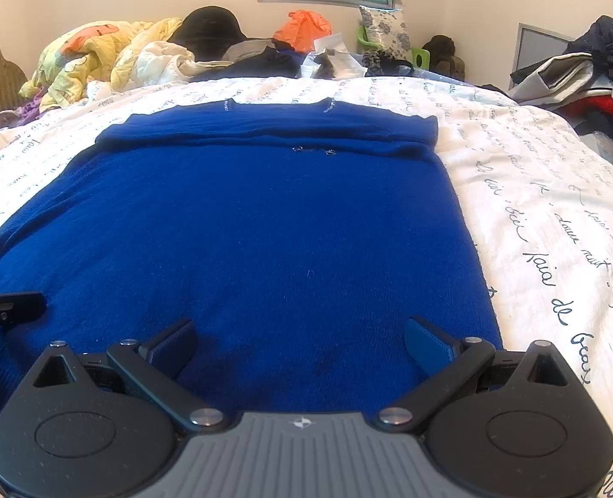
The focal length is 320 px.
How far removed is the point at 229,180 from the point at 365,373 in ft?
0.655

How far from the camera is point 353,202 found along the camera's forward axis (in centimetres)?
23.8

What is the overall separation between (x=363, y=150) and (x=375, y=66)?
2.577ft

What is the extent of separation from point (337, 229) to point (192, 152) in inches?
7.87

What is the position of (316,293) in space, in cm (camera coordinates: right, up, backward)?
(0.5, -2.3, -16.8)

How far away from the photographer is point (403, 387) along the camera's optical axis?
4.87 inches

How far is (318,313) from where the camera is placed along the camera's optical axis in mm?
158

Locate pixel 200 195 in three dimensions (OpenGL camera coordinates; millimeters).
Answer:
(-86, 43, -247)

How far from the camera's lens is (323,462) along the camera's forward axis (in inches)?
1.76

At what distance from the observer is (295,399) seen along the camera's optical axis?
121 mm

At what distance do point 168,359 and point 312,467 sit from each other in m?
0.072

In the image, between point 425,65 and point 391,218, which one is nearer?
point 391,218

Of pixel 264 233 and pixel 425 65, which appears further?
pixel 425 65

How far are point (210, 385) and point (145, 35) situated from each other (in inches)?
43.70

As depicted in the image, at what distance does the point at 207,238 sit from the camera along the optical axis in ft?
0.669

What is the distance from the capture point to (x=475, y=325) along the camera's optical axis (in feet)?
0.483

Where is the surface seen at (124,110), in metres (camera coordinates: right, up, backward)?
(-0.369, 0.282, -0.533)

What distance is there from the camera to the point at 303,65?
0.817 m

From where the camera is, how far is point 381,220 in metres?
0.220

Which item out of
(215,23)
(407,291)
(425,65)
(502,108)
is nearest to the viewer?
(407,291)

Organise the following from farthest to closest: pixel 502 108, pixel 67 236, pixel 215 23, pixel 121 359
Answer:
1. pixel 215 23
2. pixel 502 108
3. pixel 67 236
4. pixel 121 359

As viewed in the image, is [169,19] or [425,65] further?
[425,65]

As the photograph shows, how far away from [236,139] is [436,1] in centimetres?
302.8
